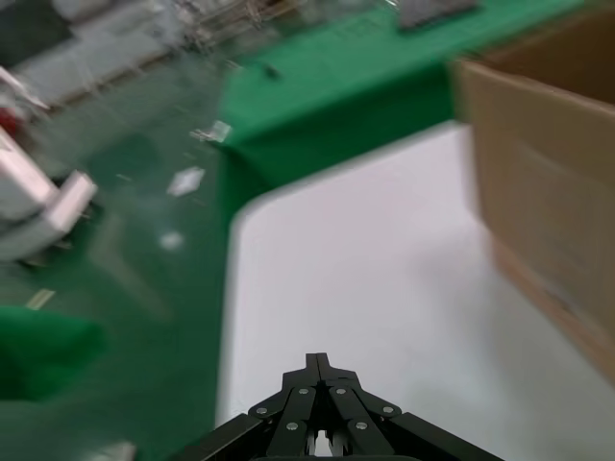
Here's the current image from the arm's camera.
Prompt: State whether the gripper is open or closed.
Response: The gripper is closed, with its fingertips together.

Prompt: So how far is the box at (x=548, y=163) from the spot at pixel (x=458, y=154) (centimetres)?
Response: Roughly 26.7 cm.

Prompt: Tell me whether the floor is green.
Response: Yes, it's green.

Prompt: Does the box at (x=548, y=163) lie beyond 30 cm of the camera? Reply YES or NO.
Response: NO.

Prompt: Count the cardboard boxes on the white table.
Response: One.

